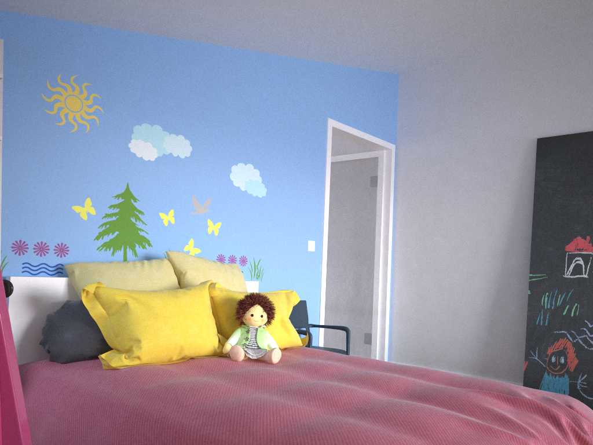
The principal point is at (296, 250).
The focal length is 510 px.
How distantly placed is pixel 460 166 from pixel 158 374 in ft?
11.2

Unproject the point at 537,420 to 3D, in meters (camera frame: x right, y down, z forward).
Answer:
(0.79, 0.56, 1.69)

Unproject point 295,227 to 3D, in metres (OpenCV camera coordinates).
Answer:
(-0.01, -0.17, 3.84)

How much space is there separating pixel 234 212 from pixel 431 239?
2.05 meters

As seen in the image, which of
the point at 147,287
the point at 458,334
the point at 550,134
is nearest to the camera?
the point at 147,287

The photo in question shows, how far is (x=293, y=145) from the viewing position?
3821mm

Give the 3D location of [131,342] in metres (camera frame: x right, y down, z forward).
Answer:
(-0.69, 0.38, 2.13)

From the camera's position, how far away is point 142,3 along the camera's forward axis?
2.44 metres

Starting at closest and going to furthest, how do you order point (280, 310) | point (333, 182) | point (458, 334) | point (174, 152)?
point (280, 310) < point (174, 152) < point (458, 334) < point (333, 182)

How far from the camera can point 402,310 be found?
477 centimetres

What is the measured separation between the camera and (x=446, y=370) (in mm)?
4452

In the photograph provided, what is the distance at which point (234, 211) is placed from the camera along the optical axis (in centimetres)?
339

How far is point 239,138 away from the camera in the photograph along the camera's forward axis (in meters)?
3.42

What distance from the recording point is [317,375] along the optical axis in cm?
213

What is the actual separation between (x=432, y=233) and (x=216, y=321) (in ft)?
8.78

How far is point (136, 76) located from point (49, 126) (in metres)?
0.60

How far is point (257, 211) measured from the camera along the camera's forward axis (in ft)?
11.7

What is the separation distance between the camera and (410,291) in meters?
4.73

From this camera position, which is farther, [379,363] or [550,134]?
[550,134]

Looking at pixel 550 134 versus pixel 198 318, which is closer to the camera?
pixel 198 318

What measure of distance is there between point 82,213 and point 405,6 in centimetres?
212

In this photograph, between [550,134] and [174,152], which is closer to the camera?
[174,152]

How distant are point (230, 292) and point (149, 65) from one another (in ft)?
4.57
